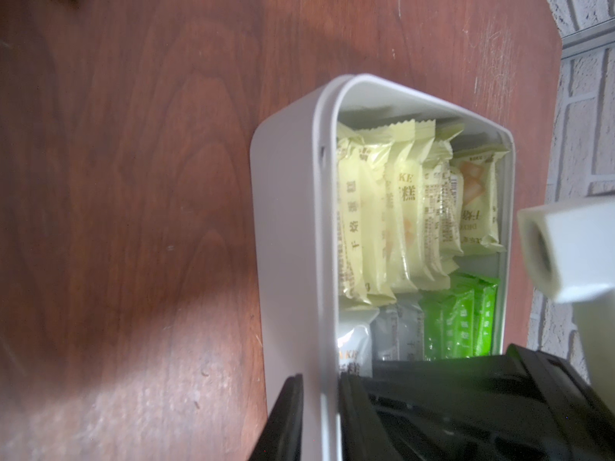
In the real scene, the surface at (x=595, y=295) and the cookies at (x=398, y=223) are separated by 3 in, point to point.
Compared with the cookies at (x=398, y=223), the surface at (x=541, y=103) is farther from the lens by 11 in.
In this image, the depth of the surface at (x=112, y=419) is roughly 4 in.
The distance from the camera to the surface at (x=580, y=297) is 3 in.
